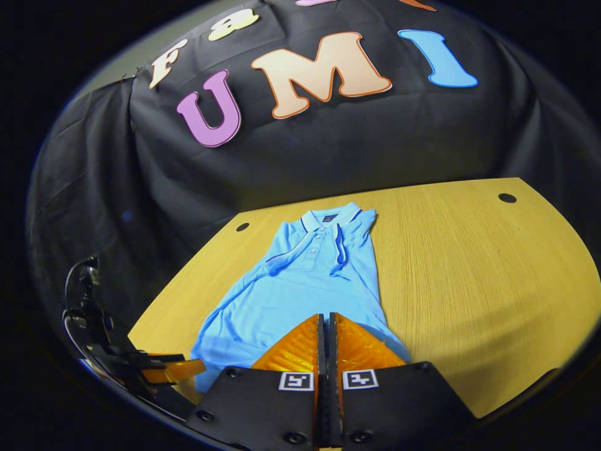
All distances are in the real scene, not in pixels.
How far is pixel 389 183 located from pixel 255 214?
0.498 metres

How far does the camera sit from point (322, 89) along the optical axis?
1.451 feet

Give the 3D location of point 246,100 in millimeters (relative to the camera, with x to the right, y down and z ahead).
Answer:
(-187, -452, 509)

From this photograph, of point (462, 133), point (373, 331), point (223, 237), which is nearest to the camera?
point (373, 331)

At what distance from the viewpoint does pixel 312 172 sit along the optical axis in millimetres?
622

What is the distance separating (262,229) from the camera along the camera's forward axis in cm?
62.0

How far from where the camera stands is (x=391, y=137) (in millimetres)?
470

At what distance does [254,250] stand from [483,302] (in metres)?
0.518

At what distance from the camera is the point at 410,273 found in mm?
278

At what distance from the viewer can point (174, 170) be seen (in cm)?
73.4

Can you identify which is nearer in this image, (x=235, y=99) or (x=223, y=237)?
(x=235, y=99)

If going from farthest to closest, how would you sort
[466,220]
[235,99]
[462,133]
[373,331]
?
1. [235,99]
2. [462,133]
3. [466,220]
4. [373,331]

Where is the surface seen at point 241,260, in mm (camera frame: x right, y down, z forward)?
(-155, 102, 504)

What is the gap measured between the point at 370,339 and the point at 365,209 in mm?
453

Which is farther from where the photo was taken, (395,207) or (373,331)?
(395,207)

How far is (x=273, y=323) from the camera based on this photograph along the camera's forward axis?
0.293 m

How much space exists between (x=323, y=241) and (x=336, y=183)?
0.272 metres

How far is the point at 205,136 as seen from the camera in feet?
1.966

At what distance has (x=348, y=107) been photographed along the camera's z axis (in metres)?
0.457

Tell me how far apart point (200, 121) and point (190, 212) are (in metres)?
0.482

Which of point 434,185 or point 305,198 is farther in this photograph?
point 305,198

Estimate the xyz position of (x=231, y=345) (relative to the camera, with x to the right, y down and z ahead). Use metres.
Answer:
(-0.122, 0.222, 0.262)

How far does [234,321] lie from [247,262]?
0.192 meters
